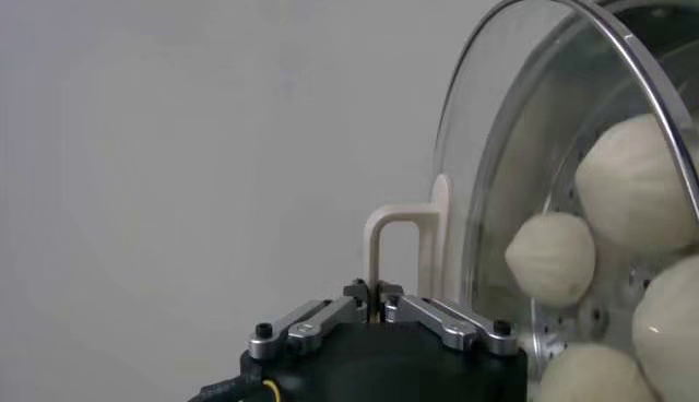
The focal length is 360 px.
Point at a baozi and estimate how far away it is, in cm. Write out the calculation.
Position in the image: (552, 259)
Edges: (529, 296), (579, 218)
Span in pixels = √((579 − 529)² + (296 − 218)²) = 93 px
True span ≈ 7.2 cm
Depth = focal length × true span ÷ span in pixels = 360 × 7.2 ÷ 93 = 27.9 cm
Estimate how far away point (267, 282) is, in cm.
55.2
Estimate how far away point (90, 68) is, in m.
0.558
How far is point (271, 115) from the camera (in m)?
0.532
